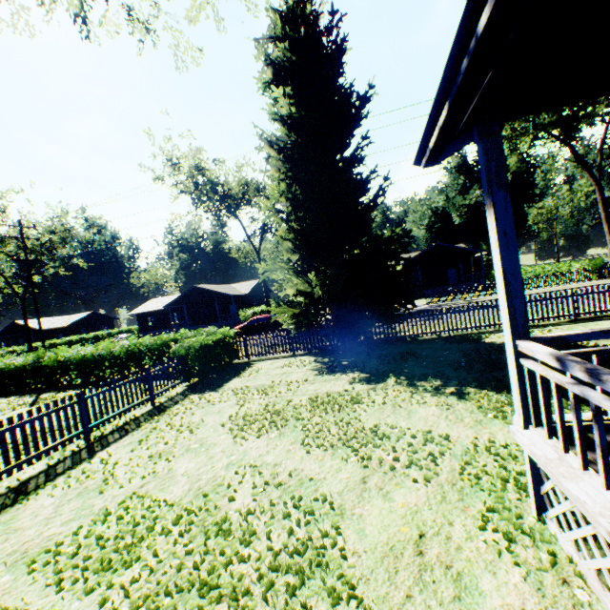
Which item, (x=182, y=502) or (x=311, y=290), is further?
(x=311, y=290)

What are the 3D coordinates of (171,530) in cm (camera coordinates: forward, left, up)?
(421, 185, -312)

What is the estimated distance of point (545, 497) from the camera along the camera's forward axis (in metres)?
3.37

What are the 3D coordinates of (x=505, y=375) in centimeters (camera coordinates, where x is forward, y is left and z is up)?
(803, -528, -184)

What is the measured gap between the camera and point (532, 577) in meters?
2.85

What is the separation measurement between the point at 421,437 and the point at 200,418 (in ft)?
19.3

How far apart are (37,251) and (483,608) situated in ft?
179

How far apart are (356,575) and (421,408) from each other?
4.28m

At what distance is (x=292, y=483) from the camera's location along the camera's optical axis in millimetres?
4883

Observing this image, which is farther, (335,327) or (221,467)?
(335,327)

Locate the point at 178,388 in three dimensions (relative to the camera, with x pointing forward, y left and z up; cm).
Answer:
(1253, 519, -343)

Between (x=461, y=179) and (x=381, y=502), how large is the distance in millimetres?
58441

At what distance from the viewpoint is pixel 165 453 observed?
265 inches

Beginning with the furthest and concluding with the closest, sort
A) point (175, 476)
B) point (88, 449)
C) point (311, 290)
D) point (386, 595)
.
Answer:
1. point (311, 290)
2. point (88, 449)
3. point (175, 476)
4. point (386, 595)

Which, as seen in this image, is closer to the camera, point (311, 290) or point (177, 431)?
point (177, 431)

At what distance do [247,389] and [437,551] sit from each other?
821cm

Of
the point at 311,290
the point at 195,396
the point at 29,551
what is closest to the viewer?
the point at 29,551

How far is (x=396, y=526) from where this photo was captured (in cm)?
370

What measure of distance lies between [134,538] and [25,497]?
132 inches

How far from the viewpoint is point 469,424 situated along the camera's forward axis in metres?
5.80

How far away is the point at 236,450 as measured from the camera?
6.32 metres

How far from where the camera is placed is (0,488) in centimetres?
637

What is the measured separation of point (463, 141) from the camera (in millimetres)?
3895
